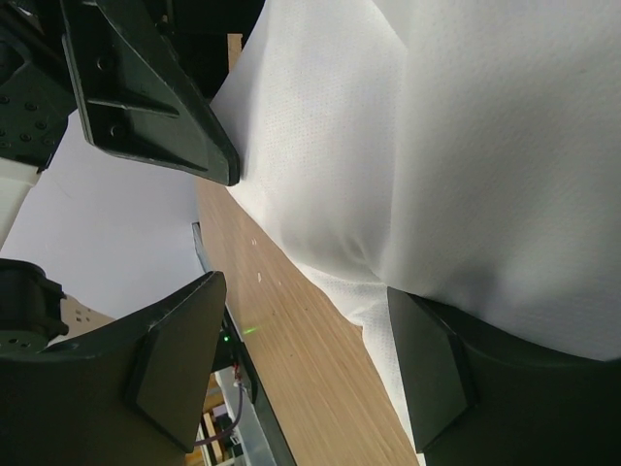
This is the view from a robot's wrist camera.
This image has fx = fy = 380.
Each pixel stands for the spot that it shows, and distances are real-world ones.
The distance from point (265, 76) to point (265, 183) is 1.6 inches.
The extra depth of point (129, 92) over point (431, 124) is 2.7 inches.
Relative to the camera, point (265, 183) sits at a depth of 5.9 inches.
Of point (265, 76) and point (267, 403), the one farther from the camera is point (267, 403).
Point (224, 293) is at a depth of 5.9 inches.
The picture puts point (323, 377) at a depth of 12.0 inches.
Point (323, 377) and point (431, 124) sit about 10.0 inches from each other.
